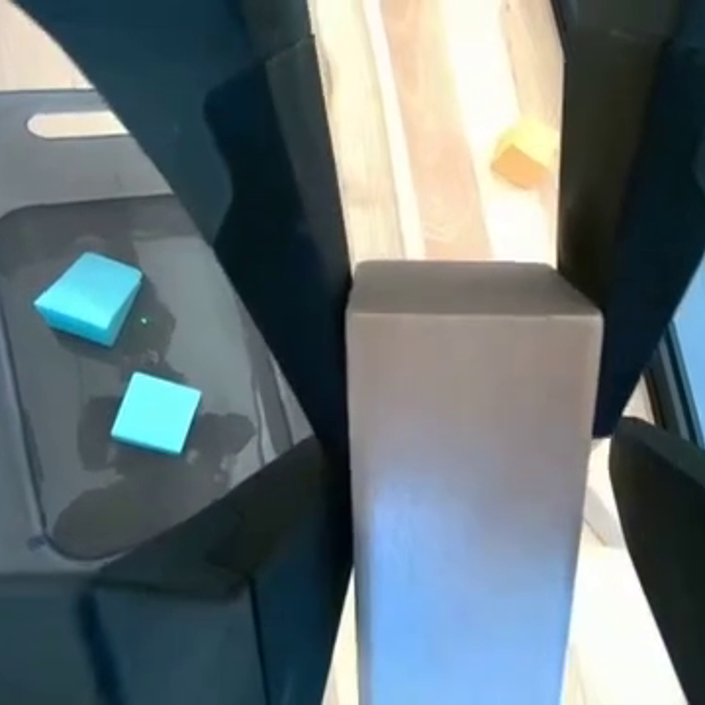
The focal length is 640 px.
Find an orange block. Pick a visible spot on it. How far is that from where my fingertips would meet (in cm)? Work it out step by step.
Where the fingertips would meet: pixel (482, 456), depth ≈ 10.9 cm
Orange block: pixel (527, 145), depth ≈ 41.6 cm
Forward = object depth - fingertip depth = 41.6 - 10.9 = 30.7 cm
Right of the fingertips ≈ 6.0 cm
Down from the fingertips ≈ -15.2 cm
Straight-line distance = √(forward² + right² + down²) = √(30.7² + 6.0² + (-15.2)²) = 34.8 cm
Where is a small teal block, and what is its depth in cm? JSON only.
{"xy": [83, 304], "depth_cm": 28.2}
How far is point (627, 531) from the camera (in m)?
0.10
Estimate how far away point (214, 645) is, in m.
0.06
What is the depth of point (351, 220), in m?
0.38
